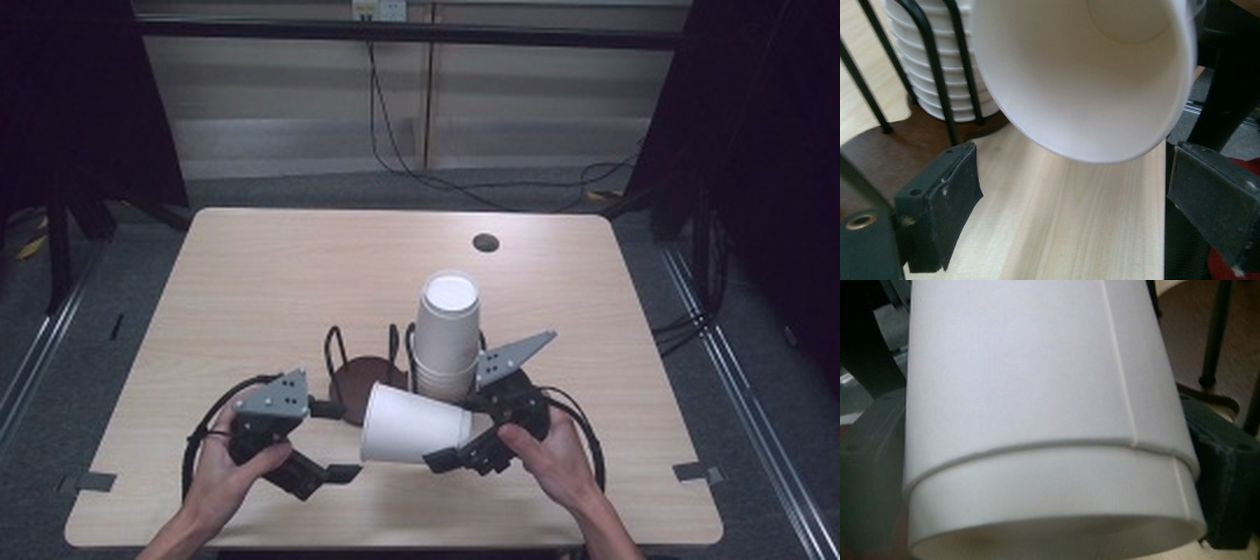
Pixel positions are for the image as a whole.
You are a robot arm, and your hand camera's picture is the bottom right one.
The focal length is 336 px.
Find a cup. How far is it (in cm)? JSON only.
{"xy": [1039, 380], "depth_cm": 5.9}
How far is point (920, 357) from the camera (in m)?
0.073
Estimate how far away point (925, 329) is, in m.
0.074
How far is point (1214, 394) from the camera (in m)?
0.189
